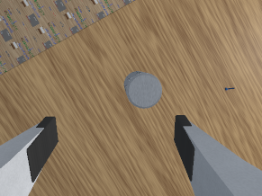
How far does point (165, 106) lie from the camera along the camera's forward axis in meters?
0.471

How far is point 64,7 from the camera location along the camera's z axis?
3.296 ft

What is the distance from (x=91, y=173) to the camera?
0.486 m

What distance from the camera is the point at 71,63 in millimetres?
434

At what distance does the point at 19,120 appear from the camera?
44.9 cm

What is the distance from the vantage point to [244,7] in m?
0.443

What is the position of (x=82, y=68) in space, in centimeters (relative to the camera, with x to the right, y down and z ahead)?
(-11.8, -7.2, 43.9)

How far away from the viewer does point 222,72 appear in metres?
0.467

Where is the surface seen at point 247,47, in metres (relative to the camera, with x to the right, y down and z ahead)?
(0.296, -0.130, 0.461)

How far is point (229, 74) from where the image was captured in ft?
1.540

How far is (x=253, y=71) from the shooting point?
47.3 cm

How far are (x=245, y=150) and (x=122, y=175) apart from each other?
323 millimetres

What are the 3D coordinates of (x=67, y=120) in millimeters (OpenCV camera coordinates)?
(-154, 53, 458)
